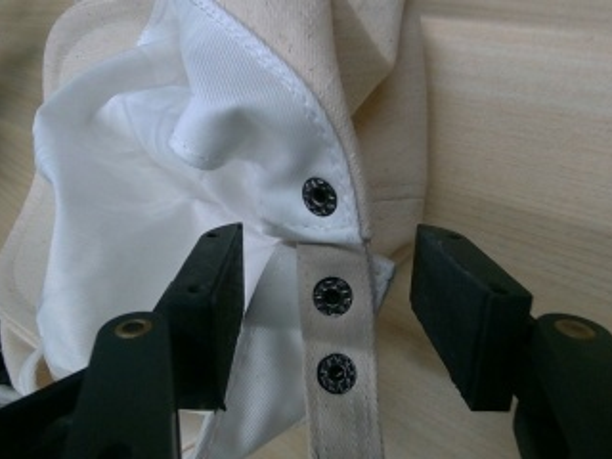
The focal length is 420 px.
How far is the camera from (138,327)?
68 millimetres

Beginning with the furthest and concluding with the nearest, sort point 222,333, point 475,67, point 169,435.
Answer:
1. point 475,67
2. point 222,333
3. point 169,435

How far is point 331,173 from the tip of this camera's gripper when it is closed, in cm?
3.7

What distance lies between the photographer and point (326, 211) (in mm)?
85

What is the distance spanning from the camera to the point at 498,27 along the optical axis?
0.145 m

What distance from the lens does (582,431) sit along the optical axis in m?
0.050

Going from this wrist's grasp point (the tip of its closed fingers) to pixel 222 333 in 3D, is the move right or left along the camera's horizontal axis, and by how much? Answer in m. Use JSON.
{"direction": "left", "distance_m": 0.021}

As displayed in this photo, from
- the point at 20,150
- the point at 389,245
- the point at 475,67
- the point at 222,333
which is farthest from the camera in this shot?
the point at 20,150

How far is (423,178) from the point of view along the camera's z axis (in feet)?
0.454

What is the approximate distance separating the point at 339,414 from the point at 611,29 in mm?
138

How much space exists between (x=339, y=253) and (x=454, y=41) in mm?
109

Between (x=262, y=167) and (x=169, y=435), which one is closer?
(x=169, y=435)

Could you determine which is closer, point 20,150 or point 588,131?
point 588,131

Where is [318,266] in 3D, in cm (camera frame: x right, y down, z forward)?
(0.3, 0.8, 8.7)

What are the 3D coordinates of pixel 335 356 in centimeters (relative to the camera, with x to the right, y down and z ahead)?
(0.6, 2.6, 8.4)

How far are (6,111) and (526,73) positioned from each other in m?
0.366

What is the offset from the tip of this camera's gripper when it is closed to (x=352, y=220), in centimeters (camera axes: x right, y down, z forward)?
(0.4, -0.8, -3.0)

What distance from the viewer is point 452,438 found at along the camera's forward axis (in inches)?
5.36

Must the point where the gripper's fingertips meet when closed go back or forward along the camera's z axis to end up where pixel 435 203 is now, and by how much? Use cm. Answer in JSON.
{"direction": "forward", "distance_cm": 3.6}

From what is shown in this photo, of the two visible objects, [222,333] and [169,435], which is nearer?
[169,435]

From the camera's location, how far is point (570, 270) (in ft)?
0.414

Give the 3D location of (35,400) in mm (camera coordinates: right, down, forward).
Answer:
(-39, 25, 59)

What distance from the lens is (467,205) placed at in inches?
5.64

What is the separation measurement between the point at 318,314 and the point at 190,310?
2.7 cm

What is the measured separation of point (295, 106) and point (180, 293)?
4.0cm

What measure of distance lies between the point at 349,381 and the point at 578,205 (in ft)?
0.308

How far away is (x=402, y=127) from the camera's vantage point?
130 millimetres
